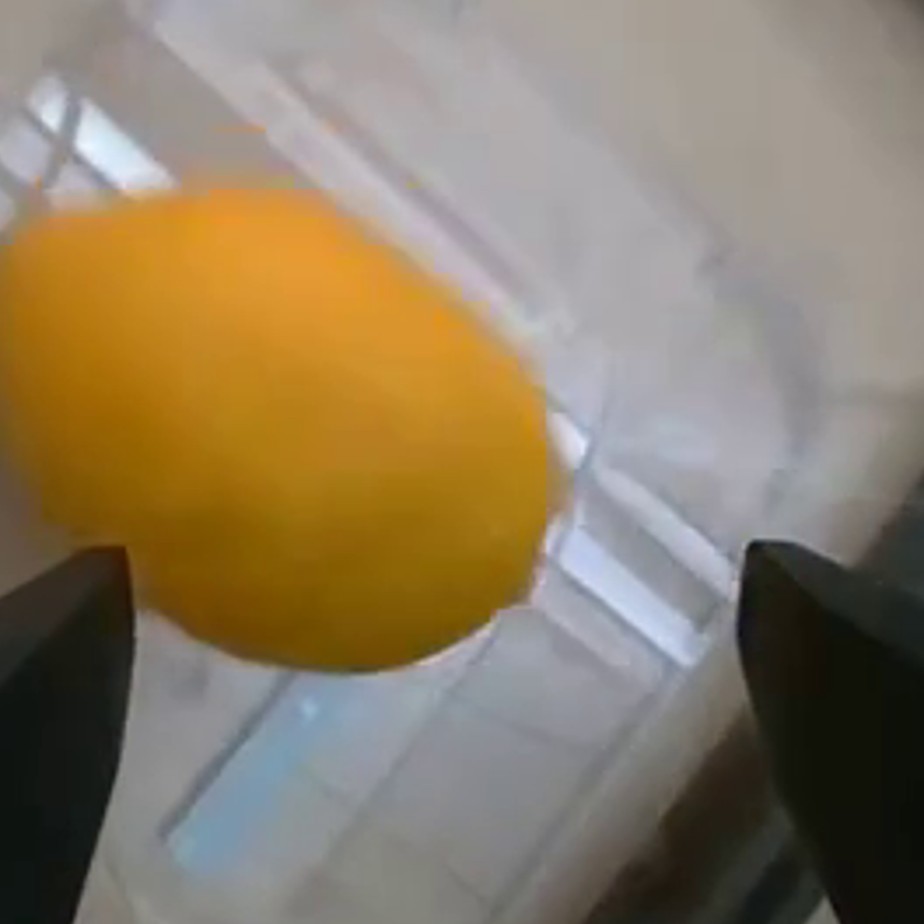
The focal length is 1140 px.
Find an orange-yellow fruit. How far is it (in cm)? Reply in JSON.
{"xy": [267, 428], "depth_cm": 12.3}
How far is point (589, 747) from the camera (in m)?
0.20
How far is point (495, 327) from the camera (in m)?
0.19
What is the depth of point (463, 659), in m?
0.19
